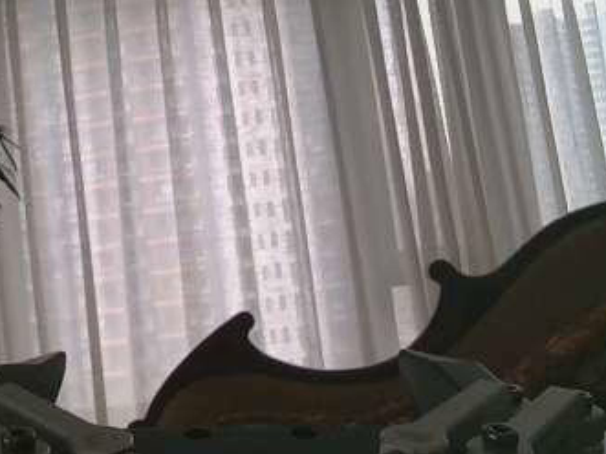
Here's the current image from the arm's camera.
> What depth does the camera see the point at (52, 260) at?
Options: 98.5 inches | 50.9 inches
98.5 inches
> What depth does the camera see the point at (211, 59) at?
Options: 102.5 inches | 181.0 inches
102.5 inches
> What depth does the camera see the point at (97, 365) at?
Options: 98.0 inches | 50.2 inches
98.0 inches
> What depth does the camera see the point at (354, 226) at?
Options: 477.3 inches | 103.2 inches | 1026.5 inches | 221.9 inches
103.2 inches
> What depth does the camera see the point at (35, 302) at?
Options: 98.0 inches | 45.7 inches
98.0 inches
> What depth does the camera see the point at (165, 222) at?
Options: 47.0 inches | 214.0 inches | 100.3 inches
100.3 inches
